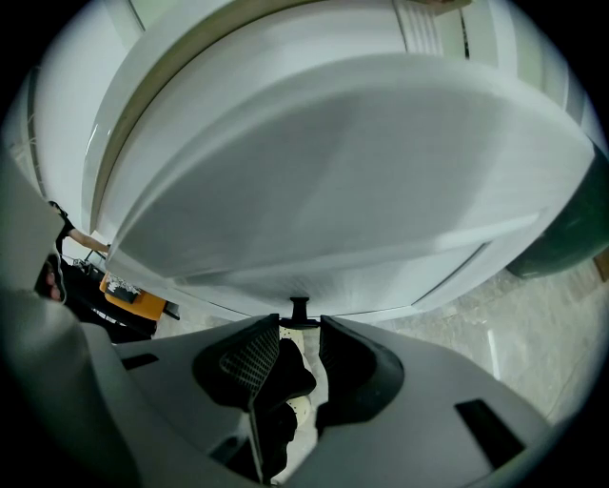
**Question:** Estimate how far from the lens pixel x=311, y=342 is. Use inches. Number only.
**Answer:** 22.6

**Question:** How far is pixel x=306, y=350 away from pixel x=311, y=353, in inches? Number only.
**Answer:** 1.0

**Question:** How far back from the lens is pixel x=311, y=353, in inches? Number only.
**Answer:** 21.8

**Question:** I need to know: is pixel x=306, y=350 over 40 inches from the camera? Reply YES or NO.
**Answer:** NO

